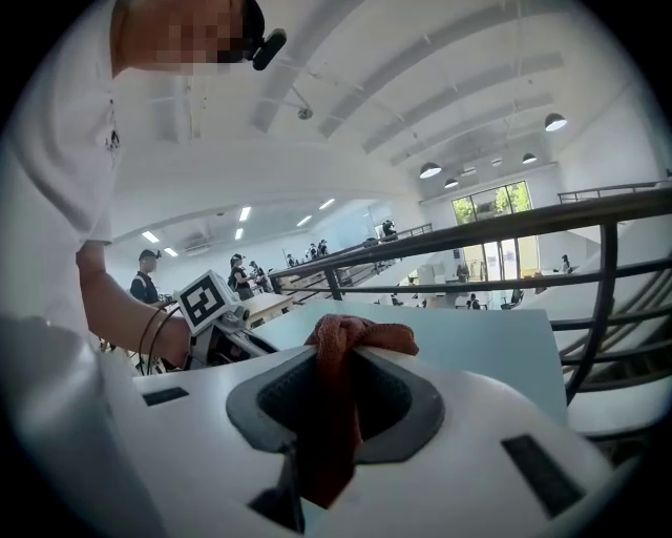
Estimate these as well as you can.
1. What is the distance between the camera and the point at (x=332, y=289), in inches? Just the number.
46.2
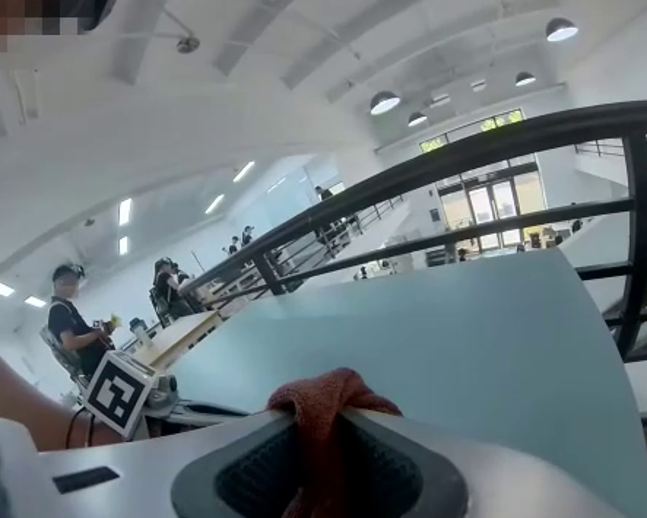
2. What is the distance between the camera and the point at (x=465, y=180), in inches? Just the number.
249.5
